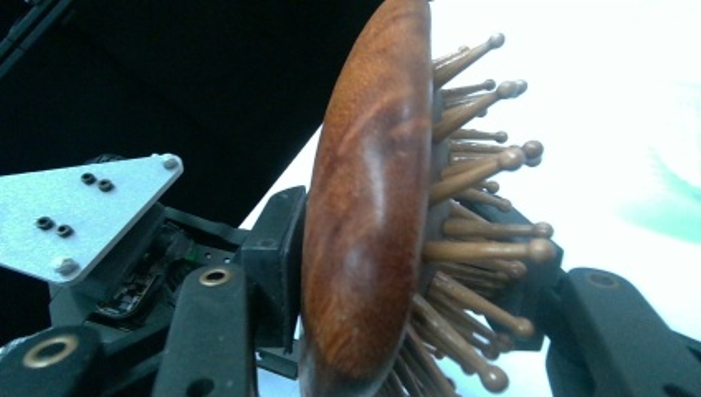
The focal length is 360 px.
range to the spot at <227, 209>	126.6 centimeters
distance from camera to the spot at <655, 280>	19.1 centimeters
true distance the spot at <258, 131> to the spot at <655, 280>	116.5 centimeters
